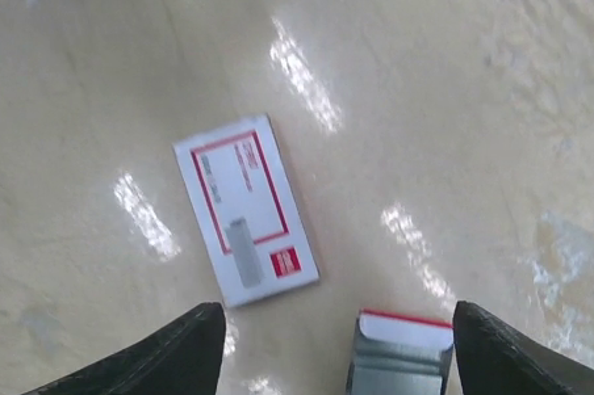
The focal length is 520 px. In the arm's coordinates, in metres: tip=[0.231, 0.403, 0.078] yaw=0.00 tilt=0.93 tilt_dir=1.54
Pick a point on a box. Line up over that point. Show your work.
Box: pixel (231, 164)
Spot straight below the gripper: (335, 303)
Offset right in the image ~ -0.041 m
Offset up in the image ~ 0.055 m
Image right, in the arm's axes = (cos(yaw), sin(yaw)) = (cos(0.00), sin(0.00)) = (1.000, 0.000)
Image up, in the arm's axes = (-sin(yaw), cos(yaw)) = (0.000, 1.000)
Move = offset right * image right + offset up * image up = -0.041 * (1.000, 0.000) + 0.055 * (0.000, 1.000) = (-0.041, 0.055) m
New position = tip + move = (0.231, 0.403) + (-0.041, 0.055) = (0.190, 0.458) m
Length of the move = sqrt((-0.041)**2 + 0.055**2) = 0.069 m
Already lined up (within 0.02 m)? 0.069 >= 0.02, so no
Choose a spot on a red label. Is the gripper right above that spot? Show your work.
Red label: pixel (287, 264)
Spot straight below the gripper: (335, 303)
Offset right in the image ~ -0.019 m
Offset up in the image ~ 0.016 m
Image right, in the arm's axes = (cos(yaw), sin(yaw)) = (cos(0.00), sin(0.00)) = (1.000, 0.000)
Image up, in the arm's axes = (-sin(yaw), cos(yaw)) = (0.000, 1.000)
Move = offset right * image right + offset up * image up = -0.019 * (1.000, 0.000) + 0.016 * (0.000, 1.000) = (-0.019, 0.016) m
New position = tip + move = (0.231, 0.403) + (-0.019, 0.016) = (0.212, 0.419) m
Length of the move = sqrt((-0.019)**2 + 0.016**2) = 0.025 m
Lined up (within 0.02 m)? 0.025 >= 0.02, so no
